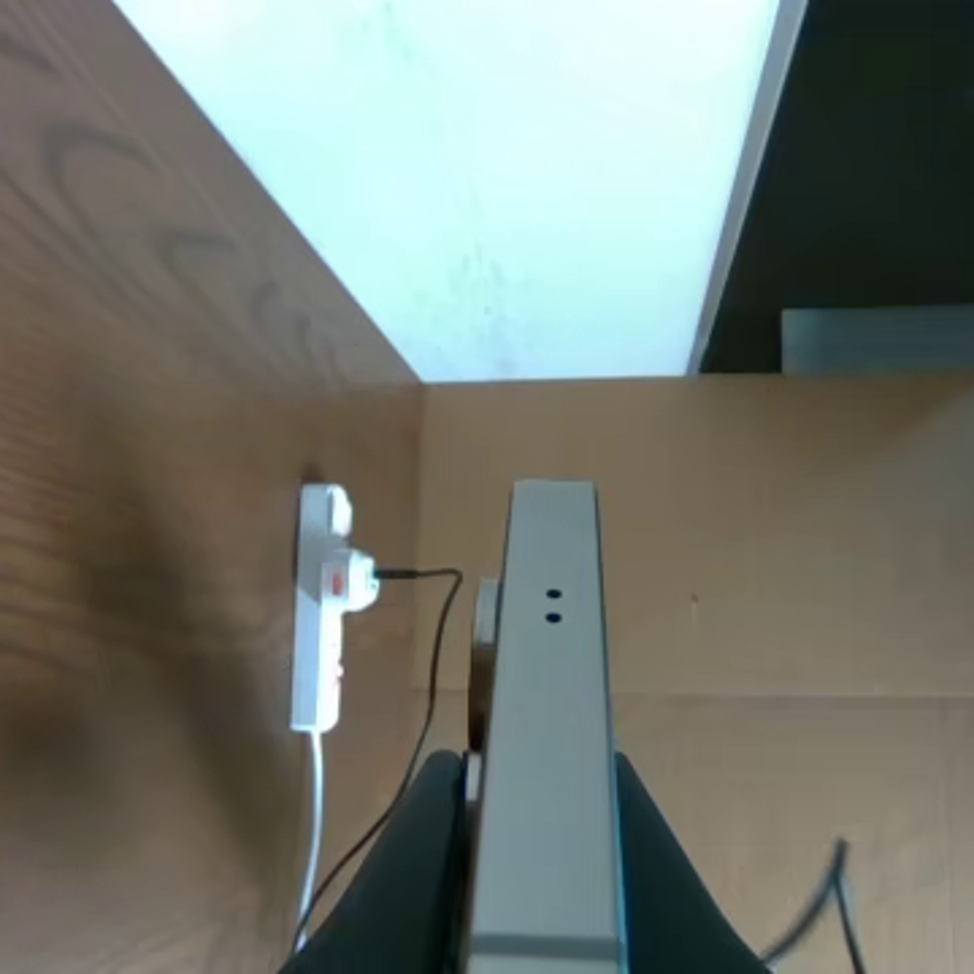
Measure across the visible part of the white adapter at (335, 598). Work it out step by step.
True size: about 20.2 cm
Opposite edges: (331, 727), (340, 489)
Apparent size = sqrt((340 - 331)^2 + (727 - 489)^2) = 238 px
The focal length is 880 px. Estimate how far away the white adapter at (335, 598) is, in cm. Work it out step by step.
Distance from the camera = focal length * true size / apparent size = 880 * 20.2 / 238 = 74.7 cm
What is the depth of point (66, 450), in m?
0.424
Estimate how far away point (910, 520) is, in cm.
108.2
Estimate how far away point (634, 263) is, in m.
0.826
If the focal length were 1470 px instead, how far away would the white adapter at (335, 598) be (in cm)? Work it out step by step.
Distance from the camera = focal length * true size / apparent size = 1470 * 20.2 / 238 = 124.8 cm
